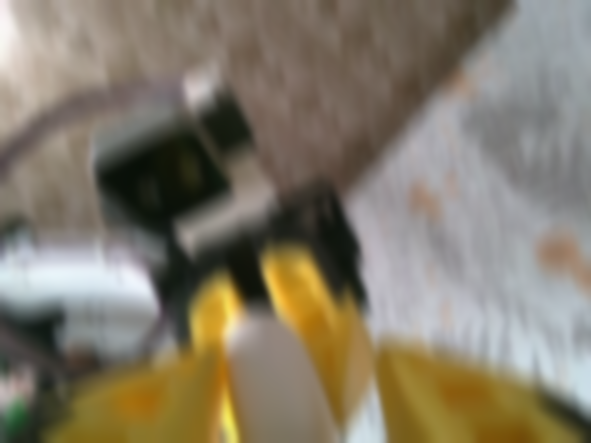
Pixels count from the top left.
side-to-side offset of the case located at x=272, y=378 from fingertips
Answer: left by 0.7 cm
